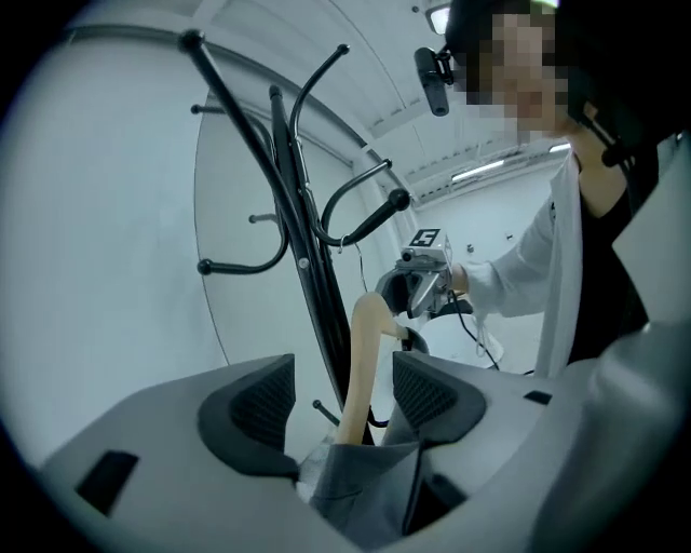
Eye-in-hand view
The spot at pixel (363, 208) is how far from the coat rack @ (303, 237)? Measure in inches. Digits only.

65.6

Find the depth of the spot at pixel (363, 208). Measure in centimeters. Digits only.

168.7

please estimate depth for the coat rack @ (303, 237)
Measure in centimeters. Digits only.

18.5

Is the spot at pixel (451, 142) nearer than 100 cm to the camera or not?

No

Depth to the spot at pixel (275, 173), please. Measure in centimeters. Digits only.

14.8

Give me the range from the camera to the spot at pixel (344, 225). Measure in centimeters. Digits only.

129.0

